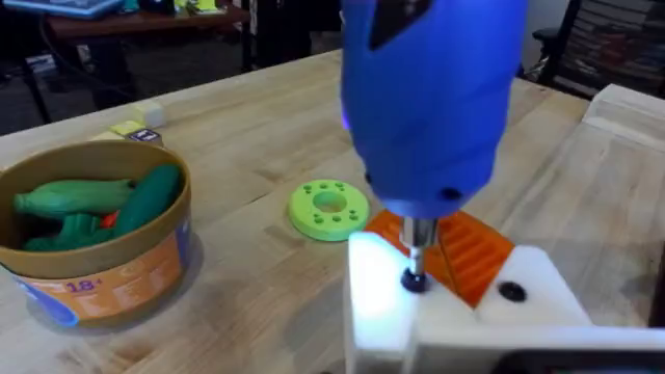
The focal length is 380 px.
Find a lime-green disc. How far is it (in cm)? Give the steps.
Pixel: (328, 206)
Opposite edges: (288, 210), (369, 210)
Span in the image = 369 - 288 = 81 px
Actual span ≈ 8.8 cm
Depth = focal length × actual span / span in the image = 380 × 8.8 / 81 = 41.3 cm
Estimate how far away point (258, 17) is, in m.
2.479
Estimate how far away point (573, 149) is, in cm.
62.4
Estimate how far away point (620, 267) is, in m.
0.410
